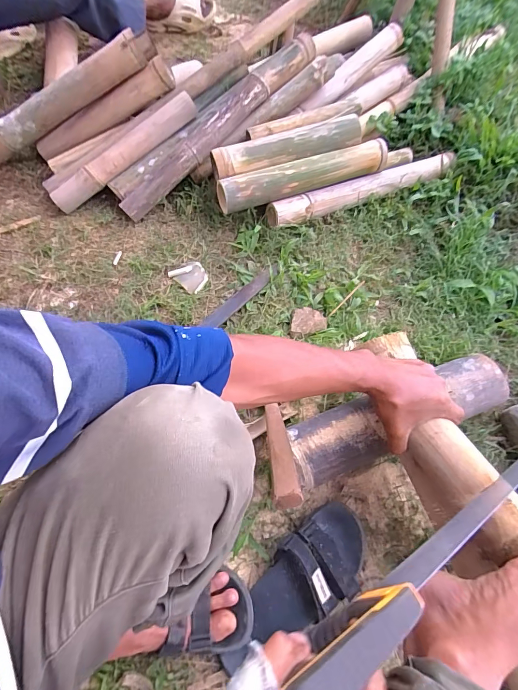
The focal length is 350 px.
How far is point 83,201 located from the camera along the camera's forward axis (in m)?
0.863

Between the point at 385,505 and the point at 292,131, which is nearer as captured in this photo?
the point at 385,505

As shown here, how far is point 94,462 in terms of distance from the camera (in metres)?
0.219

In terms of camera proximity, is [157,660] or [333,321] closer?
[157,660]

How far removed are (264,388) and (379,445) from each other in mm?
310

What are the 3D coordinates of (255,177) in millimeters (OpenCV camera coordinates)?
(-7, -378, 793)

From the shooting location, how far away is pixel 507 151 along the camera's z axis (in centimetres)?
88.1

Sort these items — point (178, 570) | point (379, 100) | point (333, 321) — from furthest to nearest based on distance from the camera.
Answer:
point (379, 100) > point (333, 321) > point (178, 570)

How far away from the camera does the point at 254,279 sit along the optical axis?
80.0cm

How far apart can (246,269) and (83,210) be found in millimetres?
438

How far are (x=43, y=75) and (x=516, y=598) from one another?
1607mm

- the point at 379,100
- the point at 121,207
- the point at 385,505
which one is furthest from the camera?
the point at 379,100

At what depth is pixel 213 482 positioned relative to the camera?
21.0cm

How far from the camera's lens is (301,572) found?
1.762 feet

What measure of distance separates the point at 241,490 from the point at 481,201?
964mm

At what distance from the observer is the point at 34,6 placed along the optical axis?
92.7 cm

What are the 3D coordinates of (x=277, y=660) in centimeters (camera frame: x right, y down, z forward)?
(1.2, 21.0, 23.3)

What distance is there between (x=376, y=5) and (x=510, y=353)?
1.359 metres

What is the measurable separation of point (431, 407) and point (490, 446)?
310 mm

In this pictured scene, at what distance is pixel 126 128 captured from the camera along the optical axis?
88.9 centimetres

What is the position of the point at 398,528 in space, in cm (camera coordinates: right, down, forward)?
(23.2, 30.4, 58.1)

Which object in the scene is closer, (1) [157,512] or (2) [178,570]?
(1) [157,512]

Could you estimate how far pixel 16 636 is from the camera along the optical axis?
0.237 meters
